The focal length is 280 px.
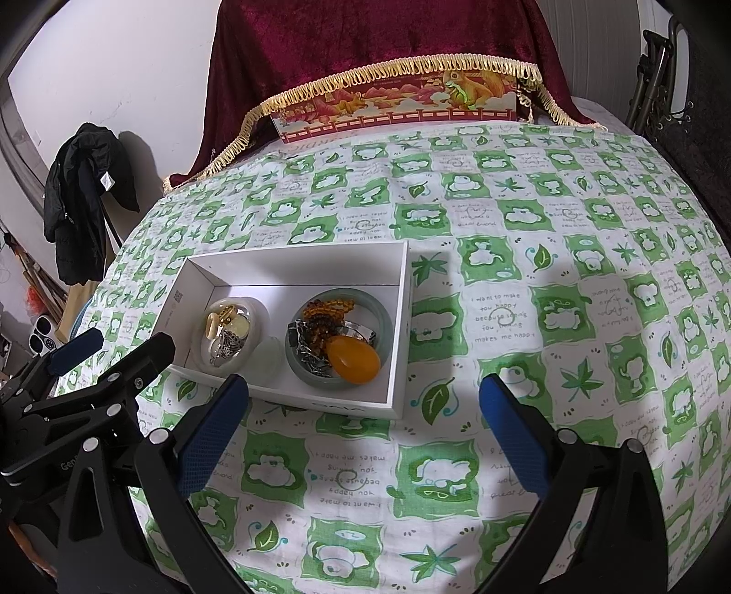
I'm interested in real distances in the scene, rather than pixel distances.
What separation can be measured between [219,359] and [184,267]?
0.279 feet

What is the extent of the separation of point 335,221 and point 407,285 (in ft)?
0.39

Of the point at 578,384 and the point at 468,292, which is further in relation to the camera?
the point at 468,292

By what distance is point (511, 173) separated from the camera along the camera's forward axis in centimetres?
24.1

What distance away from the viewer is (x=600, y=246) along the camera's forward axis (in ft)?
0.56

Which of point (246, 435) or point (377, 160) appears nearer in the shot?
point (246, 435)

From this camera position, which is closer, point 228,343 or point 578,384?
point 578,384

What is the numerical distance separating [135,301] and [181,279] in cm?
15.7

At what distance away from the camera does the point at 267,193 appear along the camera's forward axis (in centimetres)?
31.6

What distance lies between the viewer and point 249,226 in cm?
28.1

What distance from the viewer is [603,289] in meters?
0.15

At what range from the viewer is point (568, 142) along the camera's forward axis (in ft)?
0.84

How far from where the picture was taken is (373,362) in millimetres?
153

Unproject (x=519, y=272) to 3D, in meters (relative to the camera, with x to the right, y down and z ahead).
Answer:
(0.112, -0.019, 0.178)

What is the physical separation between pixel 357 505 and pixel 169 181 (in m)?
0.65

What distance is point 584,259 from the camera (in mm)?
169

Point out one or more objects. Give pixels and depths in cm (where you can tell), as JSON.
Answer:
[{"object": "green bangle", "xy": [386, 320]}, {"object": "orange oval stone", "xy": [353, 360], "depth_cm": 15.3}, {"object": "white open box", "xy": [293, 265], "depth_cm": 19.5}, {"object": "clear dish", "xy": [252, 332]}]

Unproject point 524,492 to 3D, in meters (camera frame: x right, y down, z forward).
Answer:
(0.087, 0.103, 0.105)
